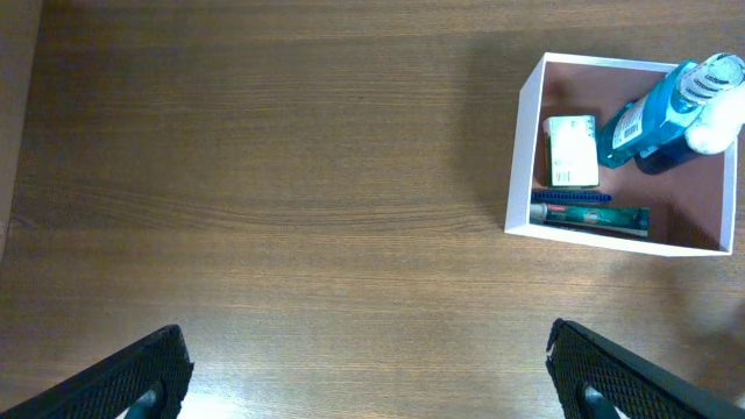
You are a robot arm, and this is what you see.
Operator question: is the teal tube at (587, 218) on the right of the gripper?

Yes

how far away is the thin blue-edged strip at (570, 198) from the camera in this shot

Roughly 46.4cm from the viewpoint.

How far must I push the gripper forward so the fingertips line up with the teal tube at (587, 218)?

The teal tube at (587, 218): 32.6cm.

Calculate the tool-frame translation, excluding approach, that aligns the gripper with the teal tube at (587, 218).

Aligning the claw with the teal tube at (587, 218) in the gripper frame takes 25.1cm to the right and 13.3cm down.

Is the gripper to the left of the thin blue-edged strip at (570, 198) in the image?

Yes

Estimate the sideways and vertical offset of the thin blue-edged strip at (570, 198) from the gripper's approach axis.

Move the gripper 24.0cm to the right and 11.9cm down.

